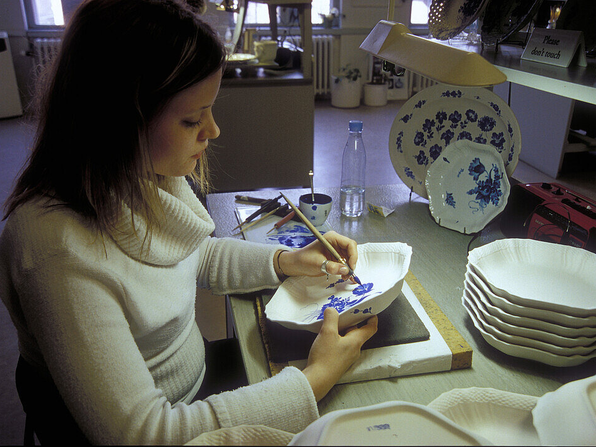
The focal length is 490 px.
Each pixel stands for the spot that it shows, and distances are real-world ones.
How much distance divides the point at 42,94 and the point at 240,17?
1992 mm

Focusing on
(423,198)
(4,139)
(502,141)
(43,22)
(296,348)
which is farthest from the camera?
(43,22)

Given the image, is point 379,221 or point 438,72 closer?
point 438,72

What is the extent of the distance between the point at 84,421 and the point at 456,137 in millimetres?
1107

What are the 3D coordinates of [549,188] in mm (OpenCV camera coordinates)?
(577, -80, 1125)

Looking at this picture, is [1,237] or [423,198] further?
[423,198]

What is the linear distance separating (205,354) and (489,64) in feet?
2.73

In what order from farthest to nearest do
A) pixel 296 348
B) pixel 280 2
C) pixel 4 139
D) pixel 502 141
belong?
pixel 4 139 > pixel 280 2 > pixel 502 141 > pixel 296 348

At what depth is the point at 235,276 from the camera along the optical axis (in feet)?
3.31

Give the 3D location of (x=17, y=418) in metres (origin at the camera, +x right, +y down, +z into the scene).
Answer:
(-0.91, 0.64, 1.58)

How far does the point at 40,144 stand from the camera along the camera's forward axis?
0.74 m

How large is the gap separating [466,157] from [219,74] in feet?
2.43

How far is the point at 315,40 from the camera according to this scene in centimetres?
592

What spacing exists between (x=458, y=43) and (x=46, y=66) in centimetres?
115

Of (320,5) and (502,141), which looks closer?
(502,141)

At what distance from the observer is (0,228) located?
9.50 ft

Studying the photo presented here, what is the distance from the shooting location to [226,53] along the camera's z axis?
2.58 ft

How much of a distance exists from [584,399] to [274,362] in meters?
0.43

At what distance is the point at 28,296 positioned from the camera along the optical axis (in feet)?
2.09

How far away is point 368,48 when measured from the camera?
39.4 inches

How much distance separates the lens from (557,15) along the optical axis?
129 cm

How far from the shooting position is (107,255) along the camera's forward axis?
695 millimetres

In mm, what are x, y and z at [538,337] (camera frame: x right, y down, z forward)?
(368, 175, 751)
